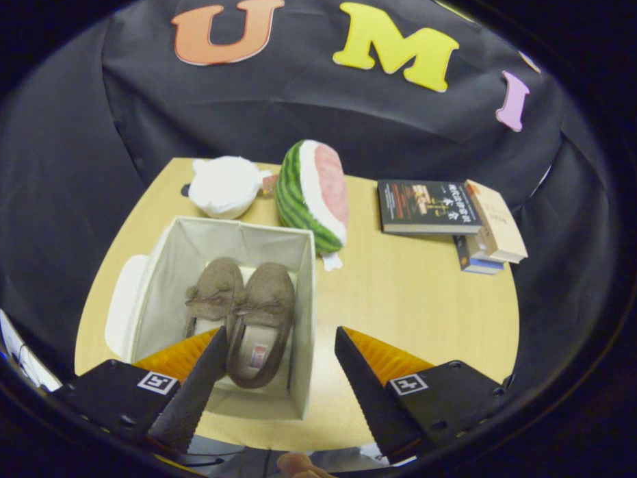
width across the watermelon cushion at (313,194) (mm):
135
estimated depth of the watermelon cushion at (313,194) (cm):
38.3
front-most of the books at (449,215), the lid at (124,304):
lid
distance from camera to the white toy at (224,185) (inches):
16.7
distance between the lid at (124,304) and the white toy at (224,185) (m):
0.353
